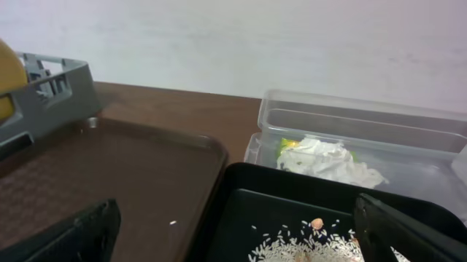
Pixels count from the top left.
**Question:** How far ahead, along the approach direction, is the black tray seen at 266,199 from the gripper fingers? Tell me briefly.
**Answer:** 18 cm in the pointing direction.

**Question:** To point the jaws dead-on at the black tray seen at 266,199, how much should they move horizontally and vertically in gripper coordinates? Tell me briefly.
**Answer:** It's 5 cm to the right and 15 cm down.

